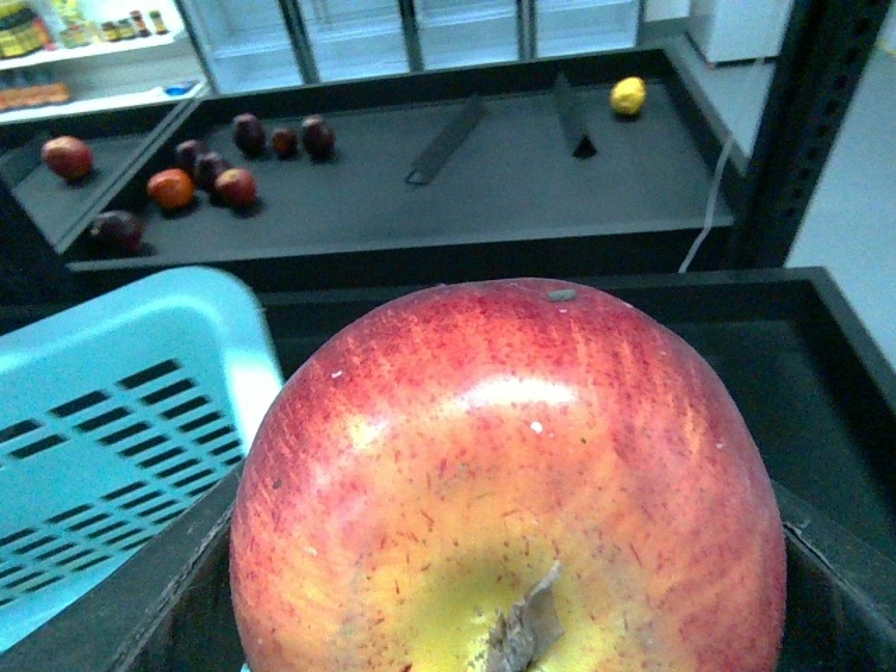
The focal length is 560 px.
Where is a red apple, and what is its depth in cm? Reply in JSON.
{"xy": [511, 490], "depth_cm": 5.5}
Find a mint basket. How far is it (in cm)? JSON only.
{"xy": [126, 408], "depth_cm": 24.8}
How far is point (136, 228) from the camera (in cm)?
103.4
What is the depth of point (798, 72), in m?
0.577
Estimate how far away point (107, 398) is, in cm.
24.4
